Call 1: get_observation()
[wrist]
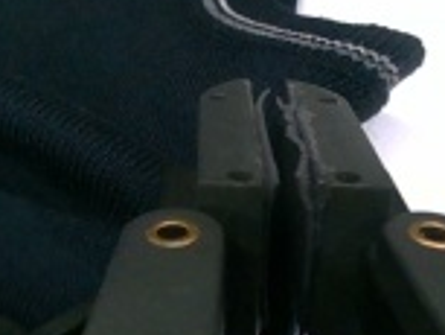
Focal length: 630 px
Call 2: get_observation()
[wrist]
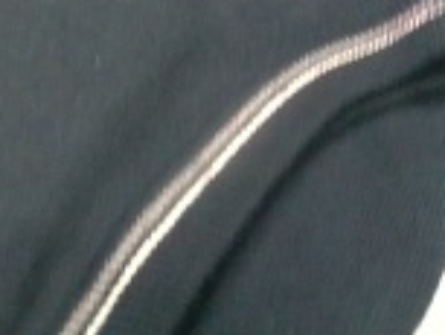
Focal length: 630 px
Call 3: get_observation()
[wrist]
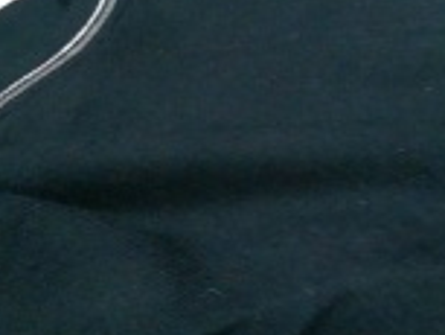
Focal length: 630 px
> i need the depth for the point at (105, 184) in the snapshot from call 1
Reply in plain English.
The distance between the lens and the point at (105, 184) in the snapshot from call 1 is 13.6 centimetres.
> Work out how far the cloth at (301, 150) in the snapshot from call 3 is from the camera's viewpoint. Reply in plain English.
The distance between the camera and the cloth at (301, 150) in the snapshot from call 3 comes out to 21.0 centimetres.
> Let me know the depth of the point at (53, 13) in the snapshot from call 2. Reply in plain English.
Along the camera's viewing axis, the point at (53, 13) in the snapshot from call 2 is 22.6 centimetres out.
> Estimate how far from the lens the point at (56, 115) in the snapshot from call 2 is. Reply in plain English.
Looking through the camera, the point at (56, 115) in the snapshot from call 2 is about 18.9 centimetres away.
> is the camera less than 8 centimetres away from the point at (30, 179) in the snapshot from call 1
No.
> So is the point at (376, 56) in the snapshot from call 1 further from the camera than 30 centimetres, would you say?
No.
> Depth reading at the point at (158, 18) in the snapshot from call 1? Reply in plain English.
The scene depth at the point at (158, 18) in the snapshot from call 1 is 20.3 centimetres.
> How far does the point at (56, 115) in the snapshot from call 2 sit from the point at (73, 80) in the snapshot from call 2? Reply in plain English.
Between the point at (73, 80) in the snapshot from call 2 and the point at (56, 115) in the snapshot from call 2, the distance is 1.7 centimetres.
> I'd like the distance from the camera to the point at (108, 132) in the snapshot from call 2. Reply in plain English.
From where the picture was taken, the point at (108, 132) in the snapshot from call 2 is about 18.2 centimetres away.
